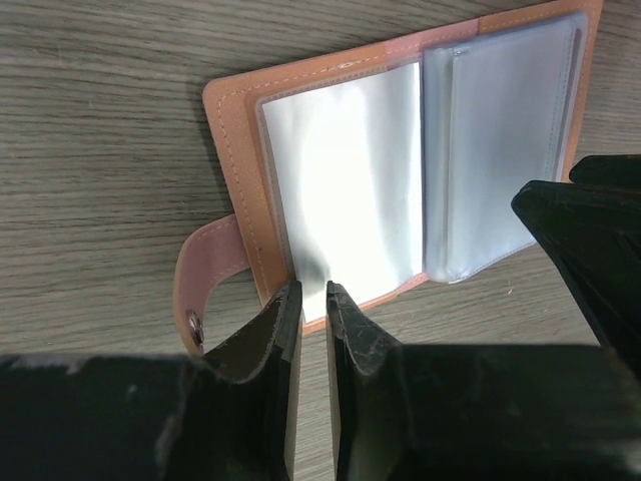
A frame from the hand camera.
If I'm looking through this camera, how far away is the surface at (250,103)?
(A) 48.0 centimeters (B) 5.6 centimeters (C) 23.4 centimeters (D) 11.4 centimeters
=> D
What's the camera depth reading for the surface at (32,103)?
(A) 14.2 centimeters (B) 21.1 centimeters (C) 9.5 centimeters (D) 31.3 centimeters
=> C
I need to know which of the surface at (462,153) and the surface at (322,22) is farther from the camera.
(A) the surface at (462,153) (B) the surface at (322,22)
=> A
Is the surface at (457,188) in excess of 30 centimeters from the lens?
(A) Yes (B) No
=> B
